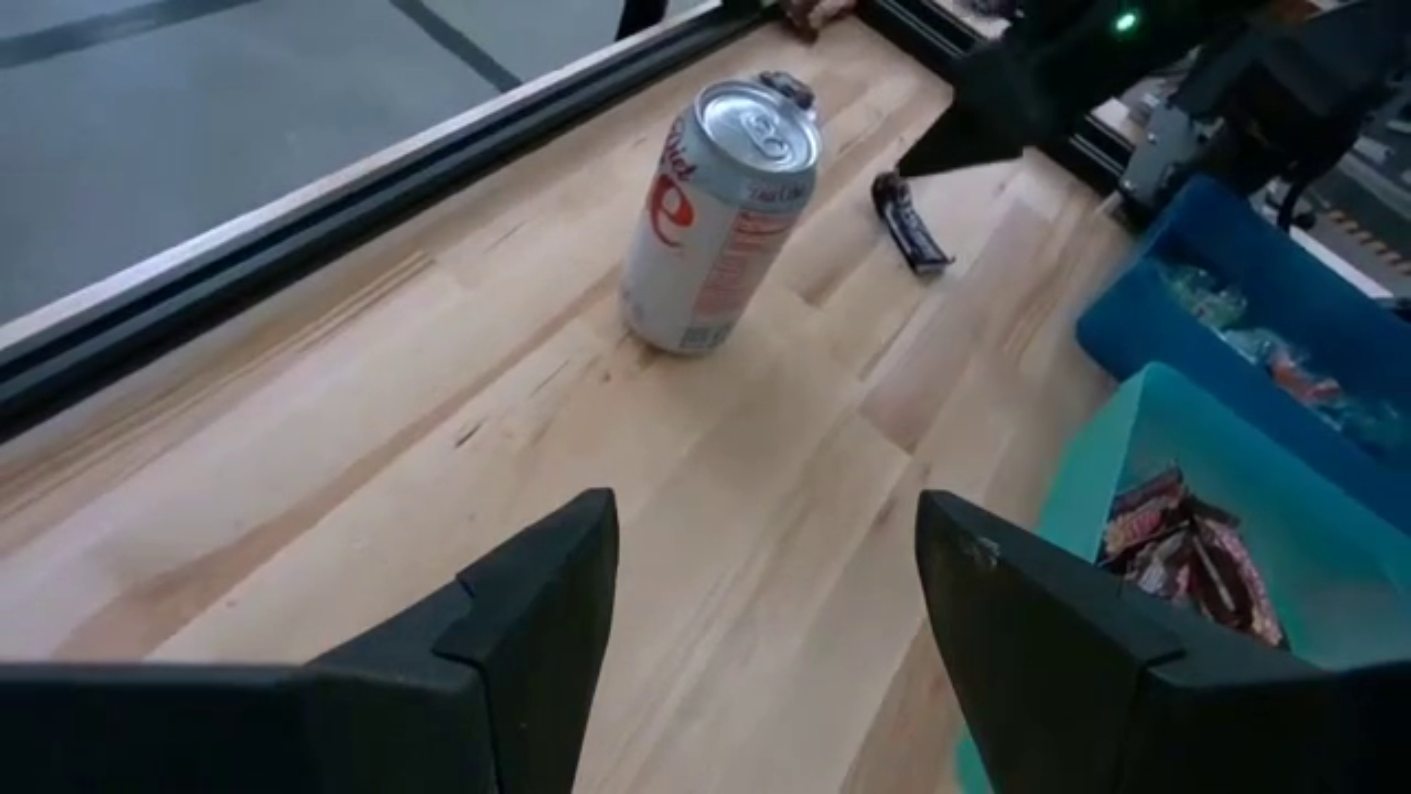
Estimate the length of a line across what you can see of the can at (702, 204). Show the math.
Physical size ≈ 6.3 cm
Endpoints: (649, 185), (788, 235)
Size in the image = √((788 − 649)² + (235 − 185)²) = 148 px
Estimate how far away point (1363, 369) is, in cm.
53.0
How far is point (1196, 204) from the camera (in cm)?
54.4
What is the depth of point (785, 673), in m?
0.302
